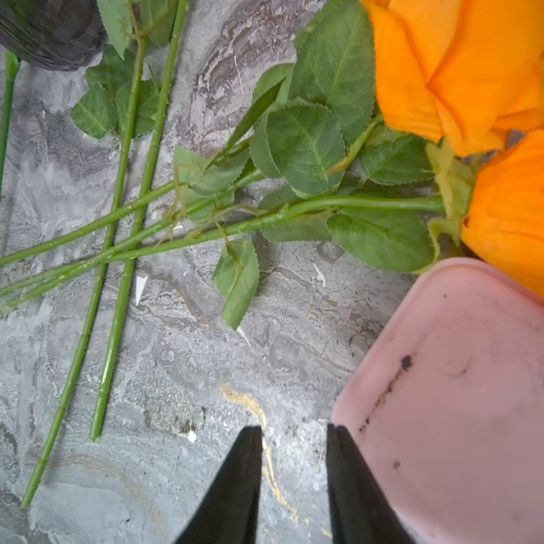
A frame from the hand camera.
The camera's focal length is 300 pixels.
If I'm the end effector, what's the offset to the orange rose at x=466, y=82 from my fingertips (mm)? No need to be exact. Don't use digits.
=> Right by forty-nine millimetres, up by ninety-three millimetres, forward by forty millimetres
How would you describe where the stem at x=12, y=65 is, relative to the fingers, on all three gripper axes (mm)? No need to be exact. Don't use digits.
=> Left by two hundred forty-nine millimetres, up by one hundred eighteen millimetres, forward by two hundred forty-four millimetres
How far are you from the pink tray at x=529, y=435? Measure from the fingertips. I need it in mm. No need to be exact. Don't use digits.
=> Seventy-six millimetres
